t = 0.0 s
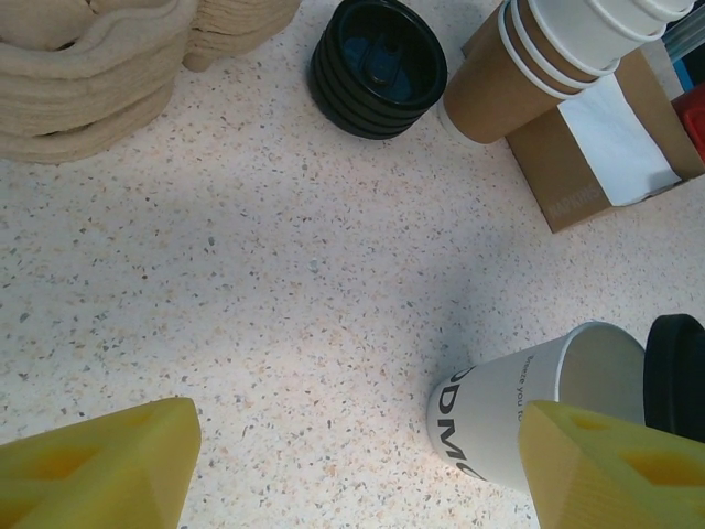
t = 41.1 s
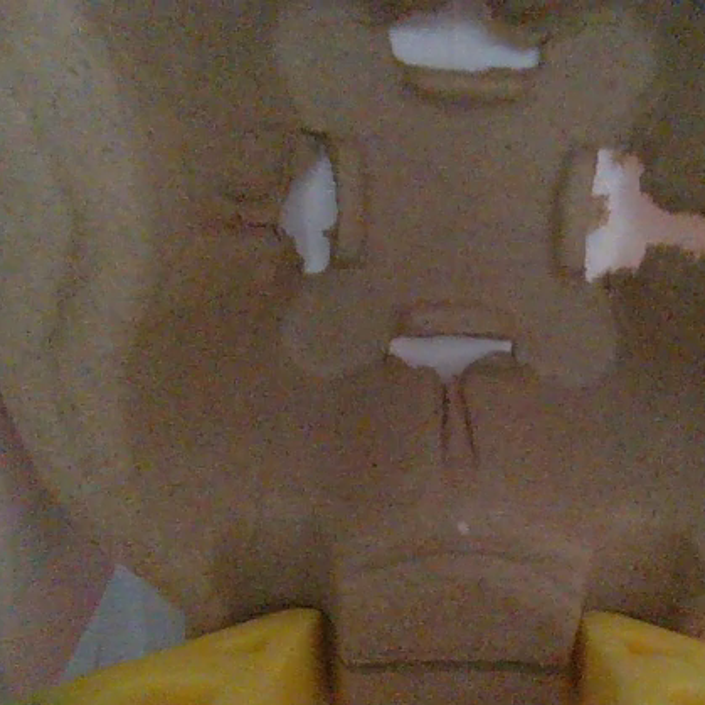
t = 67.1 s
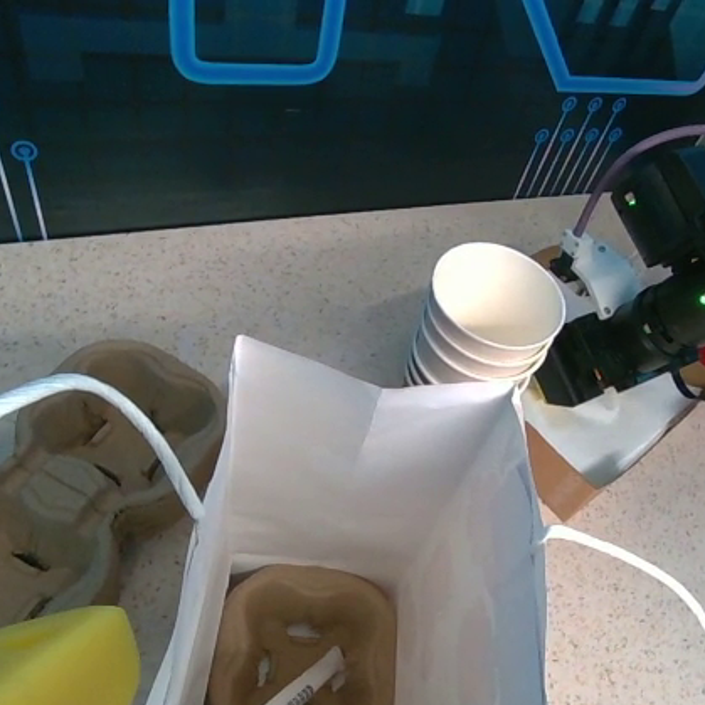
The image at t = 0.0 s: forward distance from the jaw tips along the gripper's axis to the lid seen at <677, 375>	5.8 cm
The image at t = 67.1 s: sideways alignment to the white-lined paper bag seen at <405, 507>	2.0 cm to the left
